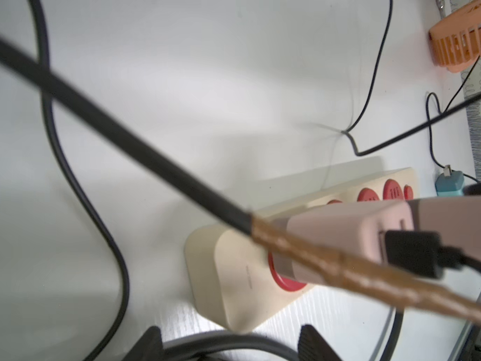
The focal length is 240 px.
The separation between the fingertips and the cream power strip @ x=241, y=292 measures 1.7 cm.
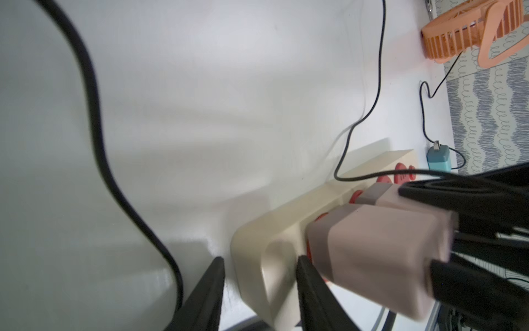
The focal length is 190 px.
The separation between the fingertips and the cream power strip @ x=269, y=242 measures 1.9 cm.
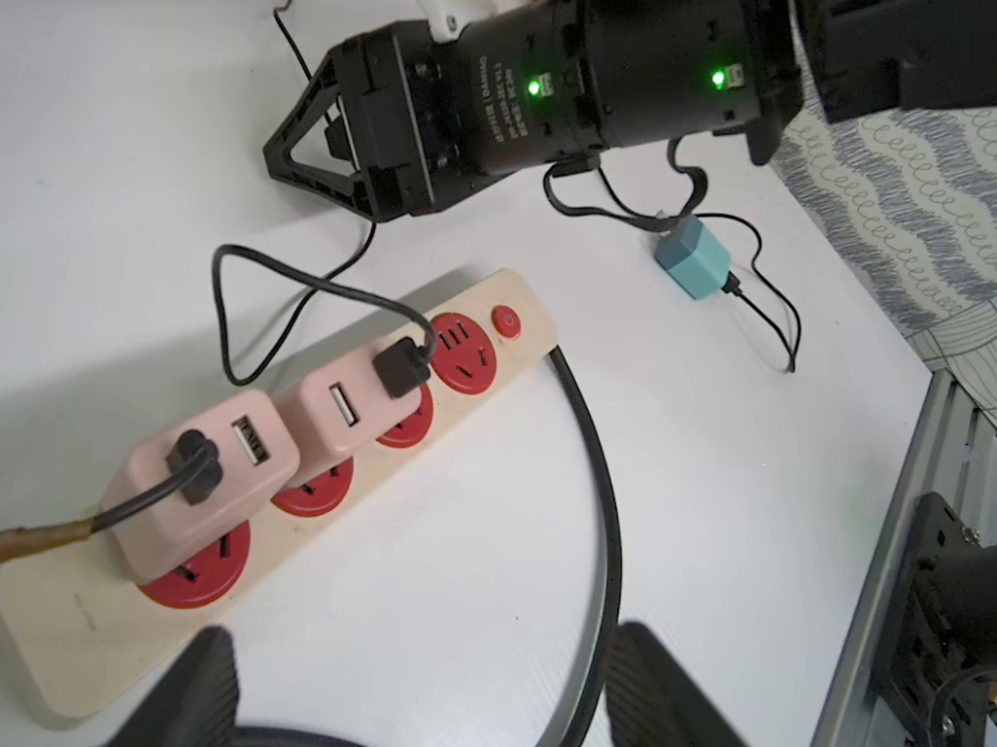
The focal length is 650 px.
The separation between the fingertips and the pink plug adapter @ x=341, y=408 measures 9.6 cm.
